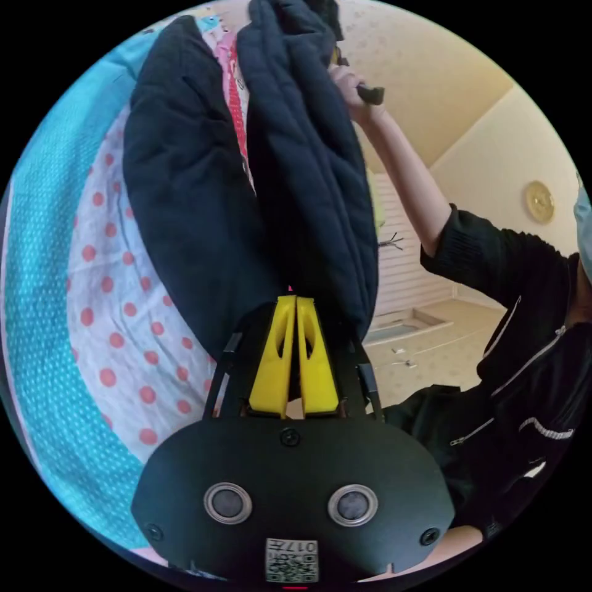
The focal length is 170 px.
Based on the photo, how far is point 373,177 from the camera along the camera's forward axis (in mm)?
2431

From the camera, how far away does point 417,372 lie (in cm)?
131.2

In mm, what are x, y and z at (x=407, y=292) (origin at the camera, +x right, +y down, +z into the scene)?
(2104, -176, 2984)

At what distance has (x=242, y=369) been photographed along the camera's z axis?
7.3cm

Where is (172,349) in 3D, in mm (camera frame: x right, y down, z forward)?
(-95, 36, 108)

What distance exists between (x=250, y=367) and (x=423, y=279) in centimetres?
377.0

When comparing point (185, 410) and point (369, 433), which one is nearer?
point (369, 433)

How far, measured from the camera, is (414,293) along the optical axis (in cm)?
297.6

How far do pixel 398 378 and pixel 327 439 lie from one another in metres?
1.699

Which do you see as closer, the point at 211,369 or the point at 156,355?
the point at 156,355

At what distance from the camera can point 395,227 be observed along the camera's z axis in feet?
8.840

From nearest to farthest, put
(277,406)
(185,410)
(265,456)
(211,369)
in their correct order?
(265,456) → (277,406) → (185,410) → (211,369)

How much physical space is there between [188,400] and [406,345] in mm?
2276

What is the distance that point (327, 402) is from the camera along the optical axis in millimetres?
62

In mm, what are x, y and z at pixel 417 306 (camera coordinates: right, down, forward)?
(2363, 89, 3018)

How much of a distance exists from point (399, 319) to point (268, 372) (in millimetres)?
3622

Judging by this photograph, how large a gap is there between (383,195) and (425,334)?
2.427m

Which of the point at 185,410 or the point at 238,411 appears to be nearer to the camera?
the point at 238,411

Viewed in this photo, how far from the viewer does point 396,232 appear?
8.929 ft

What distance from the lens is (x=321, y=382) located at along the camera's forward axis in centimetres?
7.0

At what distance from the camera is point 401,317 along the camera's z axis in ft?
10.106

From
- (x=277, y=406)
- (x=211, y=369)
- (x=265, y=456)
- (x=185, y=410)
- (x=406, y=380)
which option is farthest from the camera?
(x=406, y=380)

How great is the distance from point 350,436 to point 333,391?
0.022 meters
